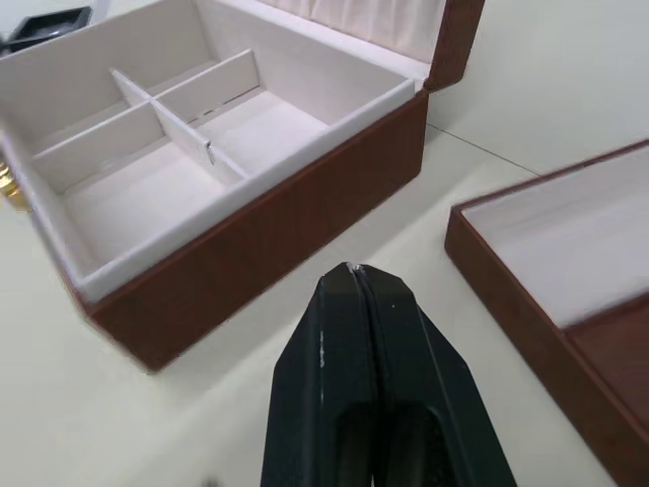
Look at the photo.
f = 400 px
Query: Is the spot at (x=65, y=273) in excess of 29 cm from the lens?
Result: no
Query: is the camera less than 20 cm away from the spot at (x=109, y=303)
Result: yes
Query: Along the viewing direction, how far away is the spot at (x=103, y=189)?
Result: approx. 23.6 cm
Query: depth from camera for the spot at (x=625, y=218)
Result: approx. 19.1 cm
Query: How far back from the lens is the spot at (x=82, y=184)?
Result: approx. 24.1 cm
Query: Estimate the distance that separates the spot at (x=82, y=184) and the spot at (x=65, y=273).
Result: approx. 13.3 cm
